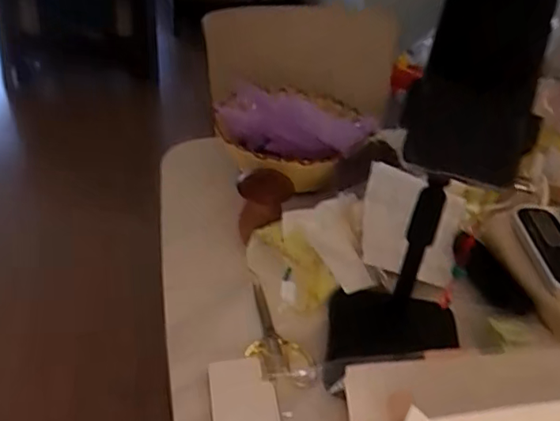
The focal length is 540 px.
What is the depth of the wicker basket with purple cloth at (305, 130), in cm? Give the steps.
Edges: (215, 103), (346, 157)
Real span ≈ 18.6 cm
Span in pixels = √((346 - 215)² + (157 - 103)²) = 142 px
Depth = focal length · real span / span in pixels = 540 · 18.6 / 142 = 70.7 cm
